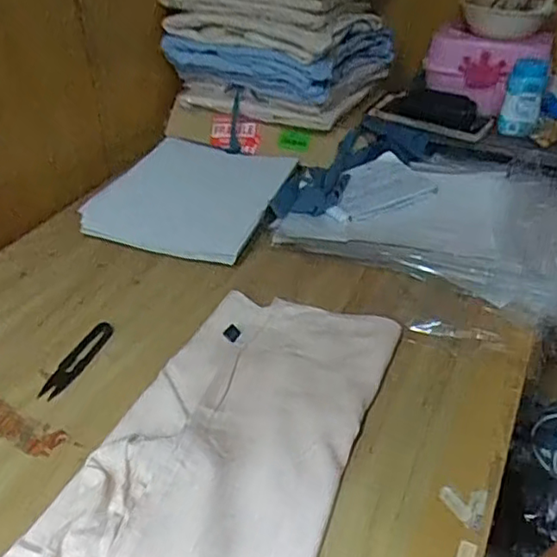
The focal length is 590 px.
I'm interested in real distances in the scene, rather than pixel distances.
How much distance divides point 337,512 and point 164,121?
0.708m

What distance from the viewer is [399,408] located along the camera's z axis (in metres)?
0.529

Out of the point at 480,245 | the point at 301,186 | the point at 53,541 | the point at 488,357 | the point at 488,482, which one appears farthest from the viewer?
the point at 301,186

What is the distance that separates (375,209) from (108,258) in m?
0.343

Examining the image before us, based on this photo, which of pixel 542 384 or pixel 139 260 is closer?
pixel 139 260

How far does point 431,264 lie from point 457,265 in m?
0.028

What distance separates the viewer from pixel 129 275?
69.8 centimetres

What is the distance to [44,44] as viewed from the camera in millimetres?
744

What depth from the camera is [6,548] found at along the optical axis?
16.67 inches

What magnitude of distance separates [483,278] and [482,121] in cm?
32.9

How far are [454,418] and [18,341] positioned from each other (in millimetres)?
437

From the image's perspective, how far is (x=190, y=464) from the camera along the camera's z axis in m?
0.459

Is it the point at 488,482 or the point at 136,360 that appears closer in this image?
the point at 488,482

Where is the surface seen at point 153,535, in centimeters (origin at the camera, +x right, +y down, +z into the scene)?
(-8.7, 17.8, 41.2)

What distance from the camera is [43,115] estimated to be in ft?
2.613

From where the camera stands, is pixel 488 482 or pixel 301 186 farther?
pixel 301 186

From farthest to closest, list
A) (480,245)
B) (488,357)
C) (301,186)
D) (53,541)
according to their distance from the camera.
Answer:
(301,186), (480,245), (488,357), (53,541)

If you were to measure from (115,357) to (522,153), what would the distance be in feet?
1.965

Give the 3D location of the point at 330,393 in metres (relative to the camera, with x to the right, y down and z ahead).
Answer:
(0.047, 0.103, 0.533)

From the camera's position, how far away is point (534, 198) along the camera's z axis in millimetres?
762

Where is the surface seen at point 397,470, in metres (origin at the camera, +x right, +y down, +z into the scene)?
(0.096, 0.154, 0.478)

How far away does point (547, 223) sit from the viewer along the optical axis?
718mm

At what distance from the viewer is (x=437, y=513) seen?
0.452m
